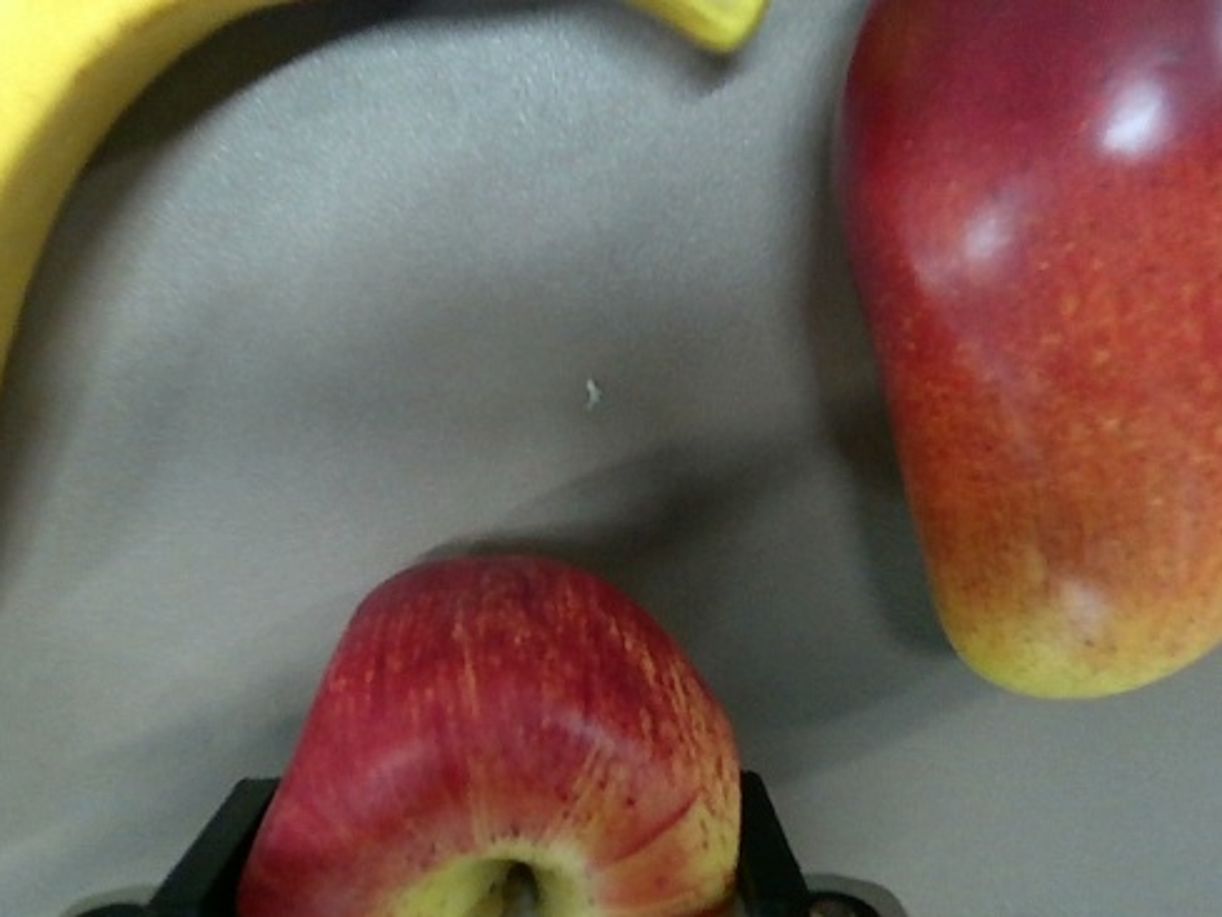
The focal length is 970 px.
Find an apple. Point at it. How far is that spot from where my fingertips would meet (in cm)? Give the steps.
Where the fingertips would meet: pixel (501, 816), depth ≈ 16.4 cm
Apple: pixel (496, 850), depth ≈ 11.7 cm
Ahead = object depth − fingertip depth = 11.7 − 16.4 = -4.7 cm
Right of the fingertips ≈ 0.2 cm
Down from the fingertips ≈ -1.4 cm
Total distance = √(ahead² + right² + down²) = √((-4.7)² + 0.2² + (-1.4)²) = 4.9 cm
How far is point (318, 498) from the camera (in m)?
0.166
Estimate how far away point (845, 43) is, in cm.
15.1
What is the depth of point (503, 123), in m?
0.152
